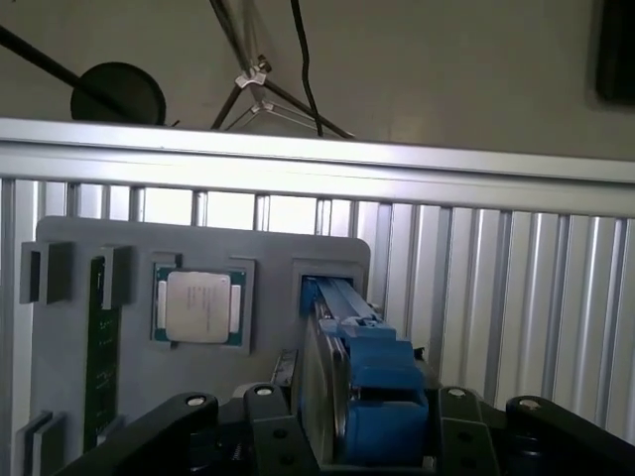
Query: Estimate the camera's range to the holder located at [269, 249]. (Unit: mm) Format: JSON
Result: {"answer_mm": 243}
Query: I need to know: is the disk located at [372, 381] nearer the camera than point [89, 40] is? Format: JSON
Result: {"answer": true}
